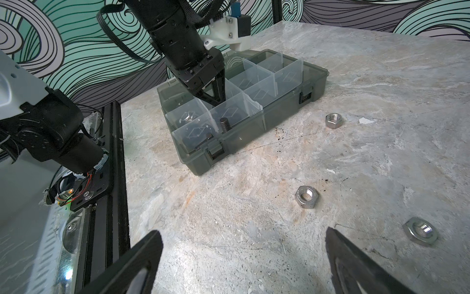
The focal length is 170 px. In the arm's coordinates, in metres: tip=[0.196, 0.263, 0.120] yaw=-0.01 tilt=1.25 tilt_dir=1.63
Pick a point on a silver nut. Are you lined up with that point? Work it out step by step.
Silver nut: at (420, 231)
Spot straight below the gripper: (263, 274)
Error right in the image ≈ 0.161 m
Error up in the image ≈ 0.024 m
Image right, in the arm's axes = (cos(yaw), sin(yaw)) = (cos(-0.01), sin(-0.01)) = (1.000, -0.010)
Image up, in the arm's axes = (-sin(yaw), cos(yaw)) = (0.010, 1.000)
Move = error right × image right + error up × image up = 0.161 × (1.000, -0.010) + 0.024 × (0.010, 1.000) = (0.161, 0.022) m
Goal = tip + move = (0.196, 0.263) + (0.161, 0.022) = (0.357, 0.285) m
Length of the move = √(0.161² + 0.022²) = 0.162 m
Lined up (within 0.02 m)? 0.162 ≥ 0.02, so no
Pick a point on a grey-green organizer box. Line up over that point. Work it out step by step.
Grey-green organizer box: at (268, 94)
Spot straight below the gripper: (263, 274)
Error right in the image ≈ 0.043 m
Error up in the image ≈ 0.274 m
Image right, in the arm's axes = (cos(yaw), sin(yaw)) = (cos(-0.01), sin(-0.01)) = (1.000, -0.010)
Image up, in the arm's axes = (-sin(yaw), cos(yaw)) = (0.010, 1.000)
Move = error right × image right + error up × image up = 0.043 × (1.000, -0.010) + 0.274 × (0.010, 1.000) = (0.046, 0.274) m
Goal = tip + move = (0.196, 0.263) + (0.046, 0.274) = (0.242, 0.537) m
Length of the move = √(0.046² + 0.274²) = 0.278 m
Lined up before the move (within 0.02 m)? 0.278 ≥ 0.02, so no
